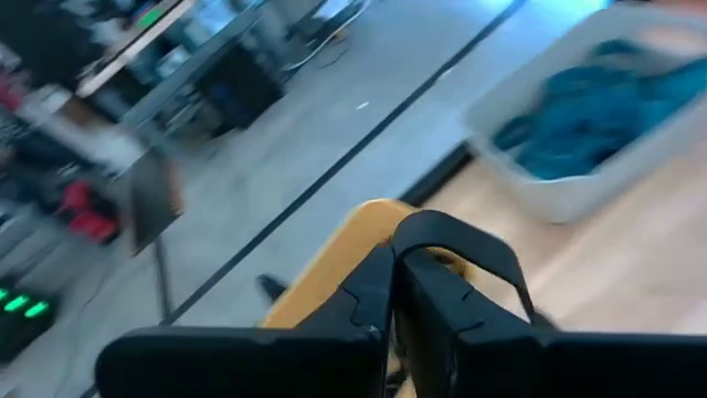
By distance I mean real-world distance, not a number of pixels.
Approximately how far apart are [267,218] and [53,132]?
194.2 cm

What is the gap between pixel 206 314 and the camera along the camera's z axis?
68.44 inches

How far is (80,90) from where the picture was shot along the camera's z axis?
2345 mm

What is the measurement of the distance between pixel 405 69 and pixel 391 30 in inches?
21.29

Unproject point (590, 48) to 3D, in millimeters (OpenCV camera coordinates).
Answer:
(245, -162, 370)

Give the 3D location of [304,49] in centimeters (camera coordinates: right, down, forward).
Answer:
(-43.0, -126.4, 293.5)

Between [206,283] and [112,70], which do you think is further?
[112,70]

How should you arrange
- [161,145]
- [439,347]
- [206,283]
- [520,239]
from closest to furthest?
[439,347] < [520,239] < [206,283] < [161,145]

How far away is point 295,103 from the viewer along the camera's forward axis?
2565mm

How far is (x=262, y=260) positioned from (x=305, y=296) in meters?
1.500

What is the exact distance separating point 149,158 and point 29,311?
1.456 metres

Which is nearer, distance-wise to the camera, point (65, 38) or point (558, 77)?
point (558, 77)

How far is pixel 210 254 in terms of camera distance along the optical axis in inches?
78.82

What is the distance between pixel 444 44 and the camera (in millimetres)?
2114

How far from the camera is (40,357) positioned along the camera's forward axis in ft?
7.339

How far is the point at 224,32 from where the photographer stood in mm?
2569

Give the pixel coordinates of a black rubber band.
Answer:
(485,249)

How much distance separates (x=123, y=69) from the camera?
2.463 m
